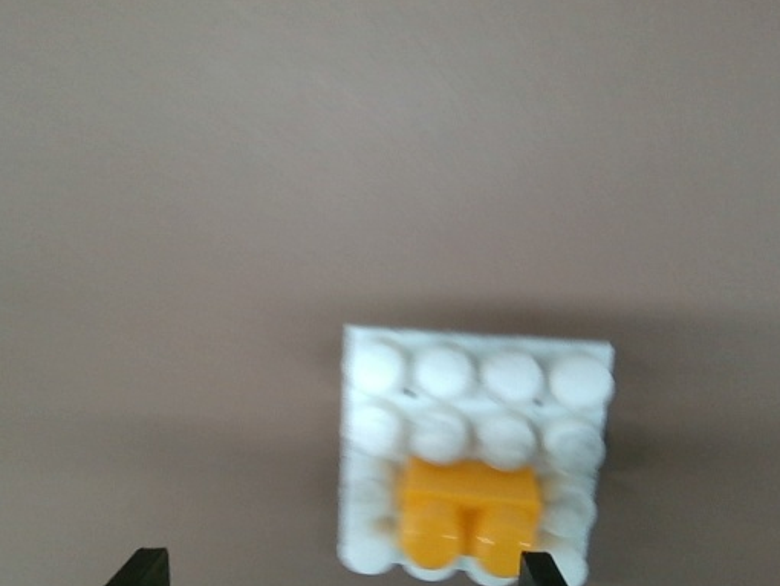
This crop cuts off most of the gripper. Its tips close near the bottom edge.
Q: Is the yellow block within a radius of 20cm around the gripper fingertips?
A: yes
